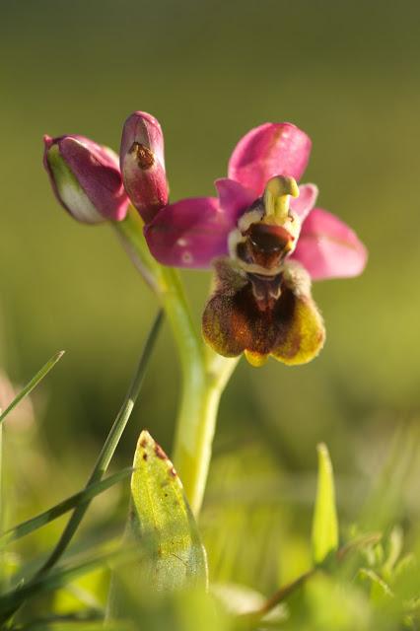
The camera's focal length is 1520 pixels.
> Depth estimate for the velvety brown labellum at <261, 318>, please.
18.3 cm
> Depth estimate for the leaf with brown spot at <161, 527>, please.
15.7 cm
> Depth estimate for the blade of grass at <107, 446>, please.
15.7 cm
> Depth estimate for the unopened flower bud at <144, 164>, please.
17.0 cm
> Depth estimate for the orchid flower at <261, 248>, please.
17.8 cm
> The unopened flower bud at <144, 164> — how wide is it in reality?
0.5 cm
